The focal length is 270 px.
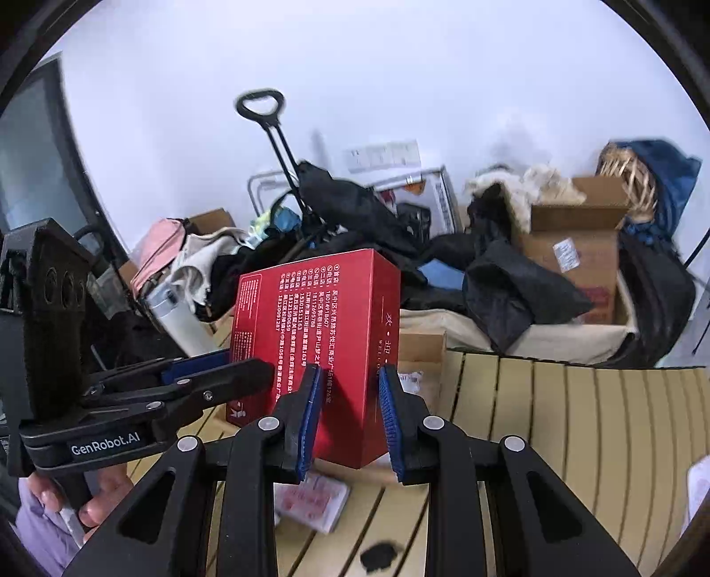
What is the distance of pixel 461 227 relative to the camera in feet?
2.528

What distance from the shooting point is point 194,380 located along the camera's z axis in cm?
11.5

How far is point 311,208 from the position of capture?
0.754 m

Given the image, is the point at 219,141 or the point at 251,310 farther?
the point at 219,141

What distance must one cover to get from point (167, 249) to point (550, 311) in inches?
58.84

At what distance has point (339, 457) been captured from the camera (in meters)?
0.105

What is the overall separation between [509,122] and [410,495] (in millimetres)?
859

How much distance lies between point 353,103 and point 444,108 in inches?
11.19

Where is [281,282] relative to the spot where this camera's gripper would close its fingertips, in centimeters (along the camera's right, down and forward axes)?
(-4.0, -4.8, 2.2)

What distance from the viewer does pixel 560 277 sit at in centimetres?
30.3

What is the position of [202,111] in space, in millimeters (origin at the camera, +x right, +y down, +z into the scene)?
(-670, -867, 883)

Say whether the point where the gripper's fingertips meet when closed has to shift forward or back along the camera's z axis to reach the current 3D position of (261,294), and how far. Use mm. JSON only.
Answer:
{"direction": "forward", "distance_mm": 30}

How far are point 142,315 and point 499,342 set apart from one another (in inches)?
54.32

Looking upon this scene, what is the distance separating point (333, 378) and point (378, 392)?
0.070 feet

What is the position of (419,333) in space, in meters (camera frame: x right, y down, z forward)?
(0.100, 0.045, 0.383)

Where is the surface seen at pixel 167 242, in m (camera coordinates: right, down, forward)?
(-0.924, -0.301, 1.136)

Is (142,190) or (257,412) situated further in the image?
(142,190)

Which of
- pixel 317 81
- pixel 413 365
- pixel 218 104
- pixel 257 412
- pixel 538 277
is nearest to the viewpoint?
pixel 257 412

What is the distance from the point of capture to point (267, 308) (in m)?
0.154

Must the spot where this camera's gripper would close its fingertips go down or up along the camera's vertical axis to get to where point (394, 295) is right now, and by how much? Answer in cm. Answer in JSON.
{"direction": "up", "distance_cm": 4.0}

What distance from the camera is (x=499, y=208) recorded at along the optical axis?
55.8 centimetres

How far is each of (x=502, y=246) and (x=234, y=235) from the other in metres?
0.779

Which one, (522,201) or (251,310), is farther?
(522,201)

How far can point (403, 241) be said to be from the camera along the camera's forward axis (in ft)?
2.372

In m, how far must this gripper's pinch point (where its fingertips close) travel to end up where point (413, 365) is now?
0.313

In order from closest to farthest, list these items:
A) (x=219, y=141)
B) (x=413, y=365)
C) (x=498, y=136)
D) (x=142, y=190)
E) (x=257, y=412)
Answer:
1. (x=257, y=412)
2. (x=413, y=365)
3. (x=498, y=136)
4. (x=219, y=141)
5. (x=142, y=190)

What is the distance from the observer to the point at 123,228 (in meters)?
1.159
